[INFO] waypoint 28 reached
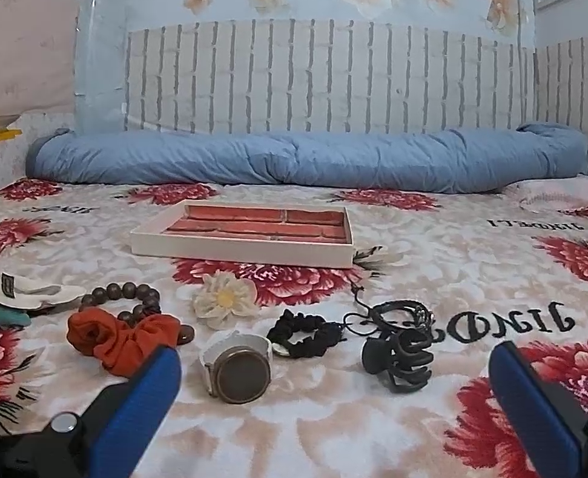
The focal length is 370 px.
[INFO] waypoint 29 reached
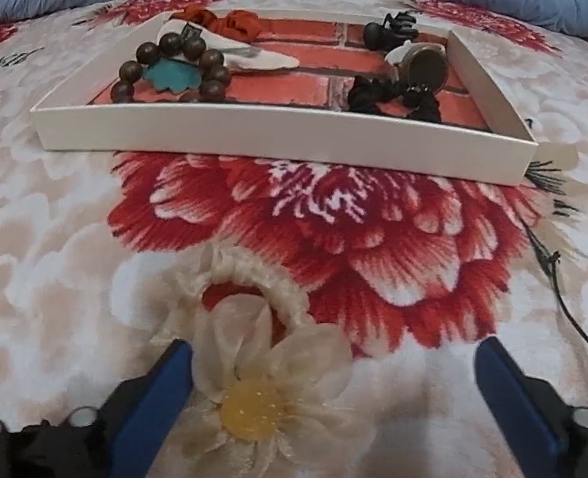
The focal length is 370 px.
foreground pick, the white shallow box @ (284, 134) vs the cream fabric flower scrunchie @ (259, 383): the cream fabric flower scrunchie
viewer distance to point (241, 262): 135 mm
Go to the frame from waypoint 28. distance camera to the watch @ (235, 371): 247 mm
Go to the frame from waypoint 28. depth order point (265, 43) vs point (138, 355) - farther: point (265, 43)
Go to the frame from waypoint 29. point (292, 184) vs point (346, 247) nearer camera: point (346, 247)
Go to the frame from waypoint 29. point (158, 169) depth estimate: 208 mm
